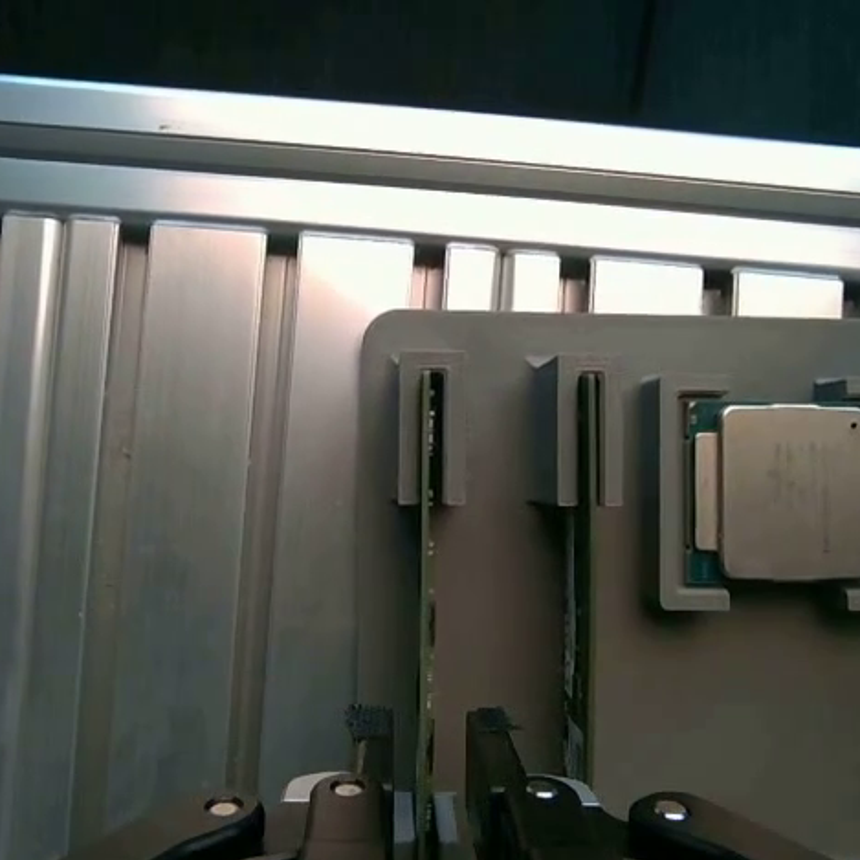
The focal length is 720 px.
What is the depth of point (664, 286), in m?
0.20
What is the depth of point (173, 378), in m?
0.19
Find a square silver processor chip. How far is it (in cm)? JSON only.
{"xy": [794, 463], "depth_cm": 17.5}
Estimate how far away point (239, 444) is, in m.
0.19
